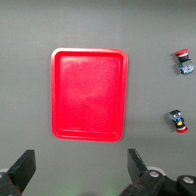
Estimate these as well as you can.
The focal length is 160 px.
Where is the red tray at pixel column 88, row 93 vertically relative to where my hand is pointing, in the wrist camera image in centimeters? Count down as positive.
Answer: -4.7
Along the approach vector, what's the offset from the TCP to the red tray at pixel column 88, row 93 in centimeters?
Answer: 43.0
